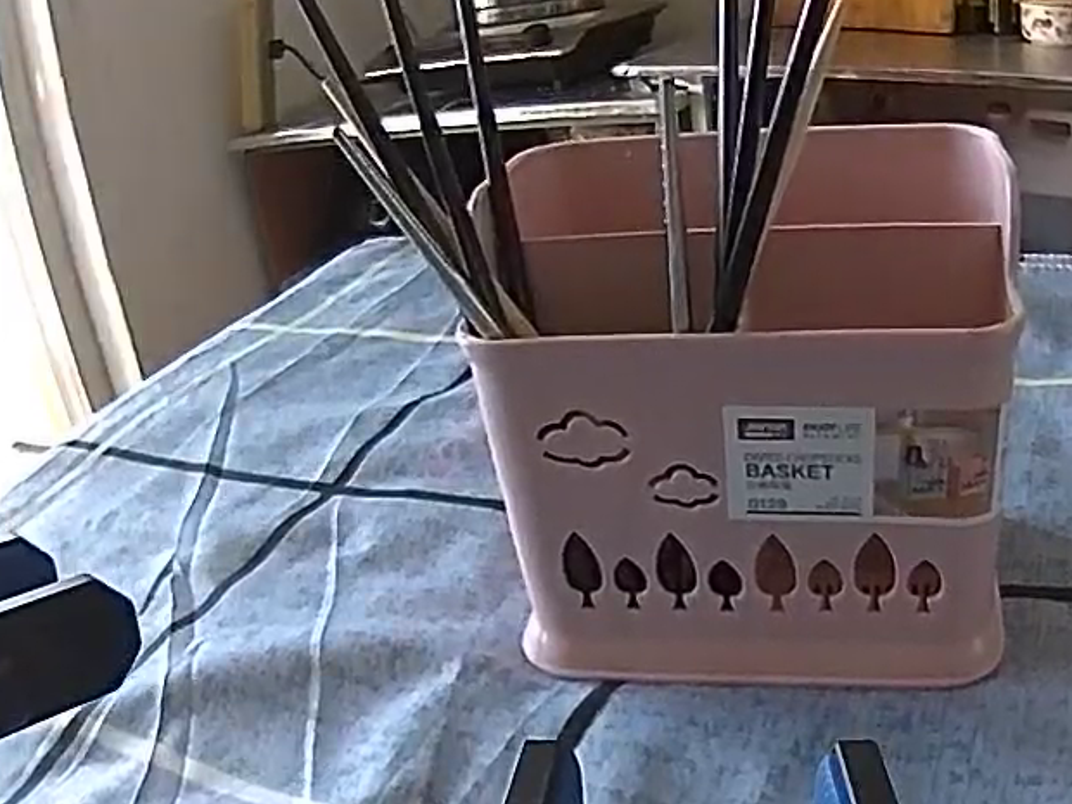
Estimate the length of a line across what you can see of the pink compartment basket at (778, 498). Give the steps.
True size ≈ 13.5 cm
Opposite edges: (479, 405), (1007, 405)
Apparent size = 1007 - 479 = 528 px
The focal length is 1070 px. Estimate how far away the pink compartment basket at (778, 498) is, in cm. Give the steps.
Depth = focal length × true size / apparent size = 1070 × 13.5 / 528 = 27.4 cm
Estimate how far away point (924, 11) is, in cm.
138.7
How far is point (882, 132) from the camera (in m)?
0.309
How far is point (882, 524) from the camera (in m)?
0.277
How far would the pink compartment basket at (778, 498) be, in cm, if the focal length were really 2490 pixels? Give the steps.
Depth = focal length × true size / apparent size = 2490 × 13.5 / 528 = 63.7 cm
